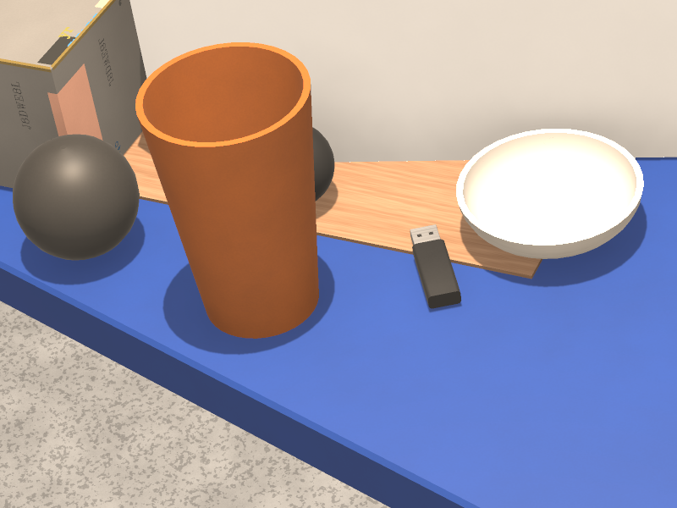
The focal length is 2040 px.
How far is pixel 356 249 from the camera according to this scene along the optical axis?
0.914 m

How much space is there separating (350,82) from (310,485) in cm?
93.9

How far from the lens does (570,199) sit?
35.97 inches

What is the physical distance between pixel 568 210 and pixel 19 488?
1062 mm

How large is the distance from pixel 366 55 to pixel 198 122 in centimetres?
9.7

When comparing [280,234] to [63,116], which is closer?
[280,234]

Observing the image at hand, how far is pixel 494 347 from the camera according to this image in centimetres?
85.4

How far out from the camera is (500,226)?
90.4 centimetres

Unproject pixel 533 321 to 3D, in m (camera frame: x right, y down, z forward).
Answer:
(0.082, 0.028, 0.864)

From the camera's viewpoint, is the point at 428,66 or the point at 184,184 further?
the point at 428,66

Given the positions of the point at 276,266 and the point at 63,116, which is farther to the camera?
the point at 63,116

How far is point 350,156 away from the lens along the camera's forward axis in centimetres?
95.9

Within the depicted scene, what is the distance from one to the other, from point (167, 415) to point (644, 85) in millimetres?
1073

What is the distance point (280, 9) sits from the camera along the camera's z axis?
90.9cm

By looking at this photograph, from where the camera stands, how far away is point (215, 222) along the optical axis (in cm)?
82.8

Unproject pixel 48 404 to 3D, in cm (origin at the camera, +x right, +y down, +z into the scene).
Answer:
(-27.6, 14.3, 194.7)

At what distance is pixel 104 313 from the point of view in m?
0.901
